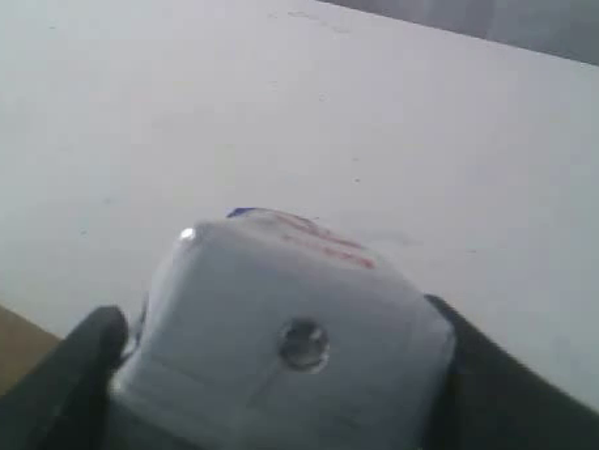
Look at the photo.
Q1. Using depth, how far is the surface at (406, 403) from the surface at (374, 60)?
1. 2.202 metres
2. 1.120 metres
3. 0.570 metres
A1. 3

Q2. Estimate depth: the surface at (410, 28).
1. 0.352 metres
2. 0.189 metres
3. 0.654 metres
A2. 3

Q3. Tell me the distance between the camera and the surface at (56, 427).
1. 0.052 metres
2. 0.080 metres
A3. 2

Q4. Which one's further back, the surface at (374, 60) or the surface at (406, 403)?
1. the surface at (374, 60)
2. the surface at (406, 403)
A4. 1

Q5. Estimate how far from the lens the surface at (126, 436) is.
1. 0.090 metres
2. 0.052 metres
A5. 1

